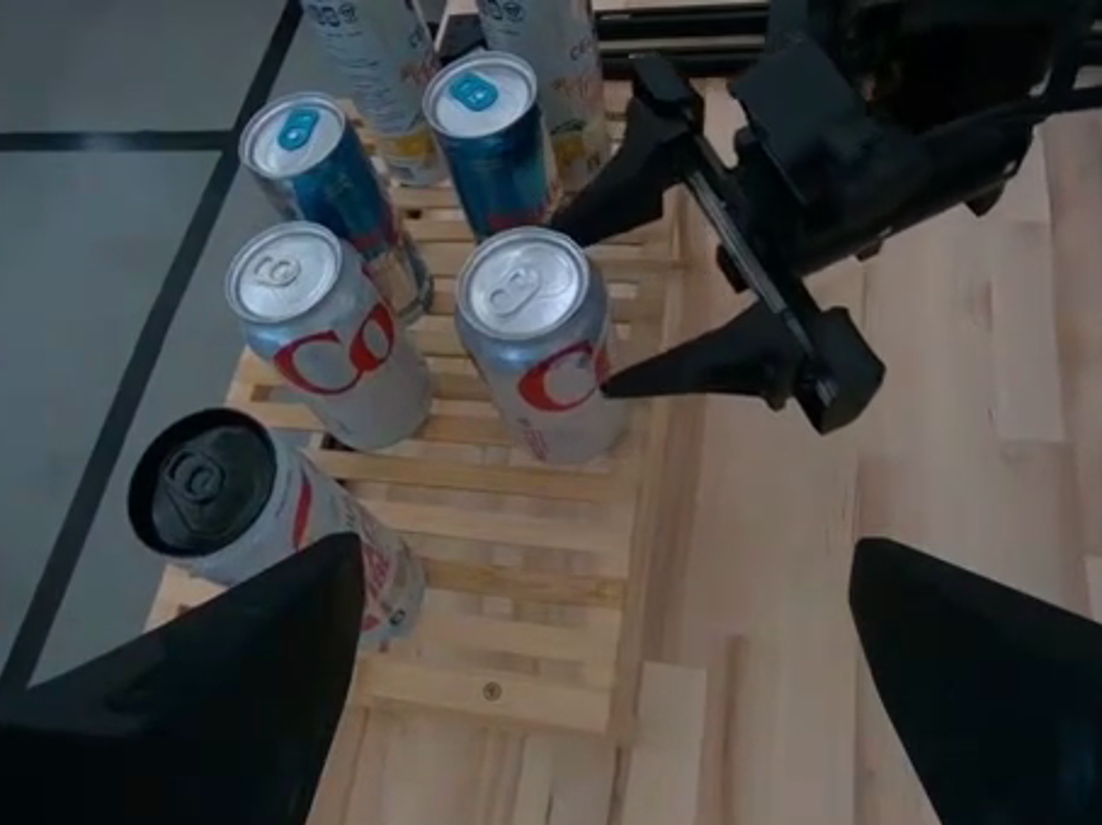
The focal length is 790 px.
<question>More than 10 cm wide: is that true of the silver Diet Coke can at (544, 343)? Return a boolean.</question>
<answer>false</answer>
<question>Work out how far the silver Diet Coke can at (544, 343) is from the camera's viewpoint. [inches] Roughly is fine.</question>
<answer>about 12 in</answer>
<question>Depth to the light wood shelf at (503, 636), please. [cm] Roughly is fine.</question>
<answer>about 38 cm</answer>
